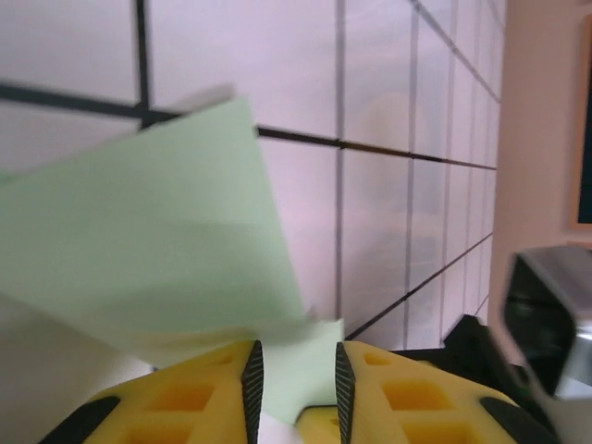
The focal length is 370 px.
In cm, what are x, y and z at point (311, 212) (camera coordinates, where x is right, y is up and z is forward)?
(0.7, 0.5, 15.6)

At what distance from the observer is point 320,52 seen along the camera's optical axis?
154mm

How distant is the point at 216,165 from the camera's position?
0.112m

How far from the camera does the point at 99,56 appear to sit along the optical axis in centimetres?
8.2

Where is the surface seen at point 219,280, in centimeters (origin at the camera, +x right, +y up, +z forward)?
(-2.4, -1.8, 11.7)

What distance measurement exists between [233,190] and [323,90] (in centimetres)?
6.9

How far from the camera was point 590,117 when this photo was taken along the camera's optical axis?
552mm

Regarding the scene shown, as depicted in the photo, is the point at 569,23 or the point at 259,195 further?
the point at 569,23

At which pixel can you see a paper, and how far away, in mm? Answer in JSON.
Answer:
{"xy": [148, 249], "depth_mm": 96}

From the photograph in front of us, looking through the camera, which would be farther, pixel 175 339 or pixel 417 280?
pixel 417 280

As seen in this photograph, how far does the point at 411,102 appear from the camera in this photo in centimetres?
24.5

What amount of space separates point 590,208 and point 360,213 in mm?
560

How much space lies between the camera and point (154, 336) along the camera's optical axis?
3.90 inches

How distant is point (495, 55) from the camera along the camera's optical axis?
19.59 inches

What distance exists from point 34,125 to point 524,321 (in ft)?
0.543

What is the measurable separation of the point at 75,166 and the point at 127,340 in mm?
45

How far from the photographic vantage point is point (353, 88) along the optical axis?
0.179 m

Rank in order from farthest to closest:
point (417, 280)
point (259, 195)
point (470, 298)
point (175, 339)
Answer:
point (470, 298) > point (417, 280) > point (259, 195) > point (175, 339)
